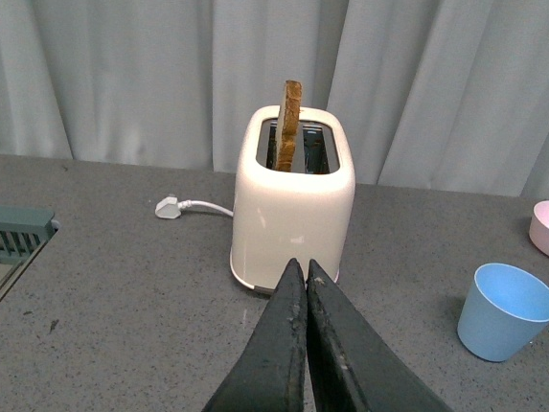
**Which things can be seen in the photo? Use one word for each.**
Toaster, bread, plug, cups, basket, curtain, table, gripper

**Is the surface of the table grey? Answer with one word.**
Yes

**At what distance from the camera does the white plug at pixel x=167, y=207 appear in cm? No need to be exact.**
57 centimetres

**What distance separates the surface at x=106, y=298 from the camera in cm? No need to be exact.**
44 centimetres

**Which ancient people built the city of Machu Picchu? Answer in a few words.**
The Inca

**Could you check if the surface at x=32, y=89 is closer to the camera than 50 centimetres?**
Nope

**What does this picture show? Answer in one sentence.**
A white toaster with a slice of bread sticking out stands on a grey table in front of a pale curtain, with a blue cup to its right and dark gripper fingers in the foreground.

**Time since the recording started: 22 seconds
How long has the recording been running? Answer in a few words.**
22 seconds

**Which is more close to camera, the toaster at pixel x=292, y=197 or the surface at x=60, y=213?**
The toaster at pixel x=292, y=197

